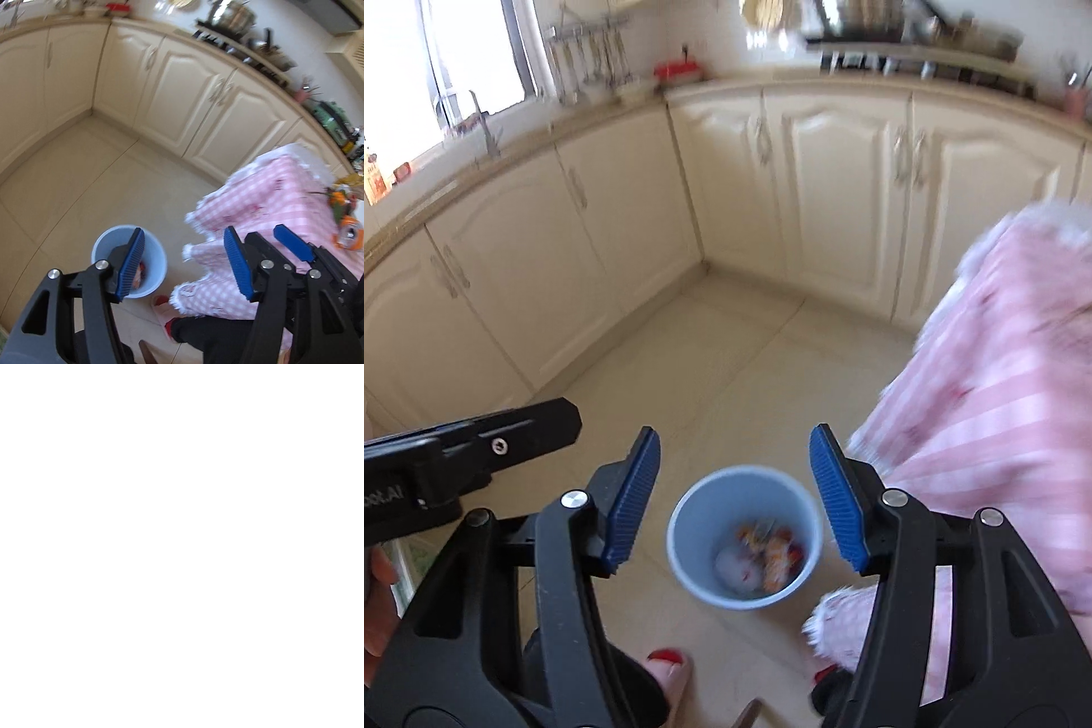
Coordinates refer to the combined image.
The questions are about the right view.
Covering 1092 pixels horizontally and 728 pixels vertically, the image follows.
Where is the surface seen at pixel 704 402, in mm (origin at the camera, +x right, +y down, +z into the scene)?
(-69, 115, 1021)

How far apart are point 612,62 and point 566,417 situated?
6.013 ft

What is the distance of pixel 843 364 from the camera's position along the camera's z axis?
1.021m

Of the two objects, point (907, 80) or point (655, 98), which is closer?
point (907, 80)

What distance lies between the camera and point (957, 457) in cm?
14.3

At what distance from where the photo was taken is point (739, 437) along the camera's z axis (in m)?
0.920

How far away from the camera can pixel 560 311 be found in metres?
1.013

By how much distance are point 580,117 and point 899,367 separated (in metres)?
1.675

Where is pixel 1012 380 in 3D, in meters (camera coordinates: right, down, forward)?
(0.125, 0.009, 0.114)

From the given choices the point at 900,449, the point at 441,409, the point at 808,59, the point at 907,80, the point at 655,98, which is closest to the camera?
the point at 900,449

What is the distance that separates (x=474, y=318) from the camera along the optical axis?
0.787 metres

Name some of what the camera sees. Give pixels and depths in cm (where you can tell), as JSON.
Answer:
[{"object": "tablecloth", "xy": [1041, 420]}, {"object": "light blue bin", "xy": [689, 538], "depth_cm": 57.3}]

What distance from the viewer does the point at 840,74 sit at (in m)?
0.559

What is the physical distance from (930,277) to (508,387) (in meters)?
1.305

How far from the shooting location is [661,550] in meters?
0.735

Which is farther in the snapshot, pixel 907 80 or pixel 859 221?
pixel 859 221

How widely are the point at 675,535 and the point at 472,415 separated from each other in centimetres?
81.7

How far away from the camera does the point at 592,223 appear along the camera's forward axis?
96.6 centimetres
